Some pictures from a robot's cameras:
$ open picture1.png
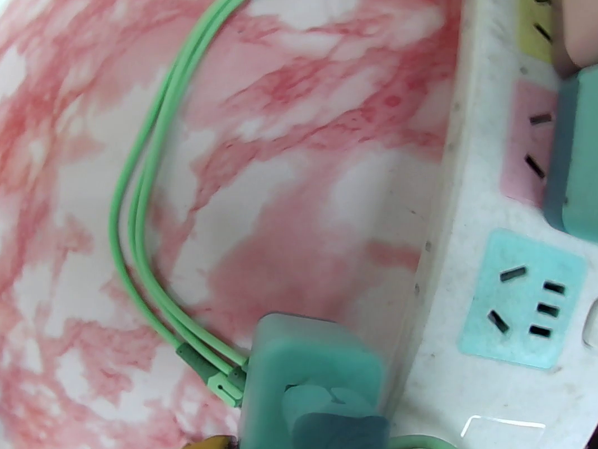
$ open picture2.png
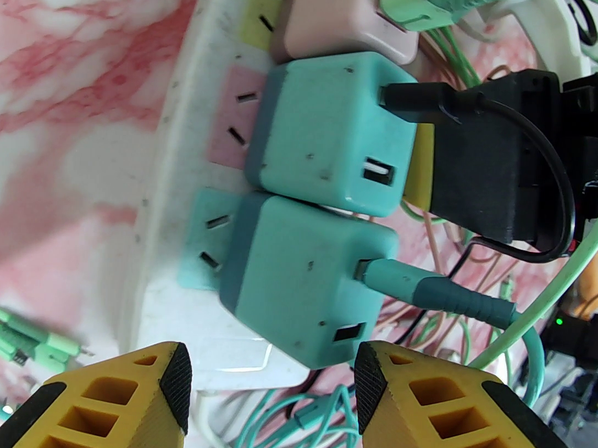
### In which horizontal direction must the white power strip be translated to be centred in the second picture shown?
right

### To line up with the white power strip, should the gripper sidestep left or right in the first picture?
right

